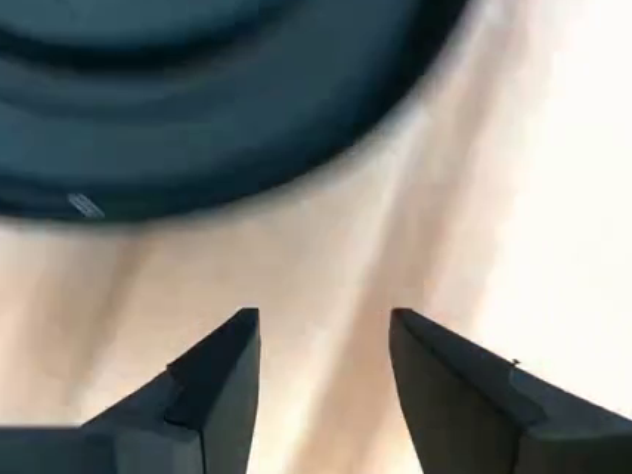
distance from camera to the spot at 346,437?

182 millimeters

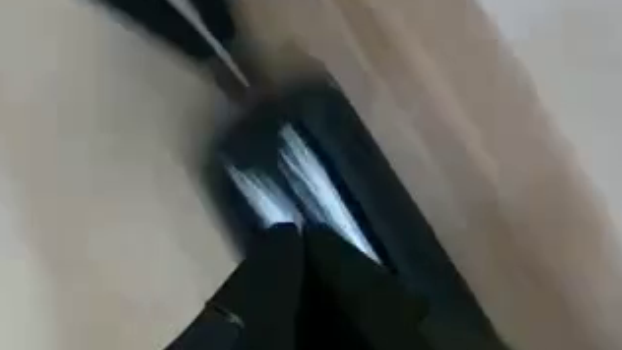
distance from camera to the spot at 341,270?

86 millimeters

